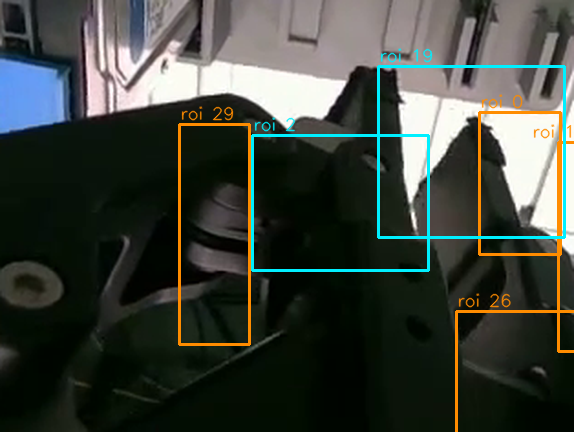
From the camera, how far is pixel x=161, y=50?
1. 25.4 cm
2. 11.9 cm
1.
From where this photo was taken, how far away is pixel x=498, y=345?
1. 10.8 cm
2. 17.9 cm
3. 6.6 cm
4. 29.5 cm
1.
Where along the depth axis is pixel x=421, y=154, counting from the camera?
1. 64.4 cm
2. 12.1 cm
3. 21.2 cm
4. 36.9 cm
4.
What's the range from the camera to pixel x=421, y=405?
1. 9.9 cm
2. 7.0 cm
2.
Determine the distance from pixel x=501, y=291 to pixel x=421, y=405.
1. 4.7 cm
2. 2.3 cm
1.
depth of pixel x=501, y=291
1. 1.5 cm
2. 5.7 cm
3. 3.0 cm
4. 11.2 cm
4.
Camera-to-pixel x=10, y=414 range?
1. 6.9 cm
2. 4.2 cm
1.
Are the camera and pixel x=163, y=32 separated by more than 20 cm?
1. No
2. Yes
2.
